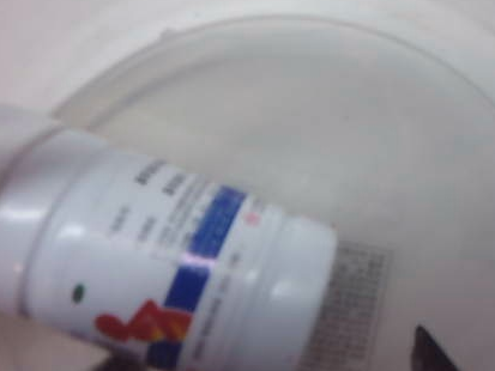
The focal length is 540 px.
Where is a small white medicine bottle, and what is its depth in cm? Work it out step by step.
Location: (142, 267)
Opposite edges: (90, 343), (159, 160)
Apparent size = √((159 − 90)² + (343 − 160)²) = 196 px
Real size ≈ 2.9 cm
Depth = focal length × real size ÷ apparent size = 540 × 2.9 ÷ 196 = 8.0 cm
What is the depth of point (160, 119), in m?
0.12
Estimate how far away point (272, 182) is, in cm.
11.8
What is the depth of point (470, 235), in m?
0.12
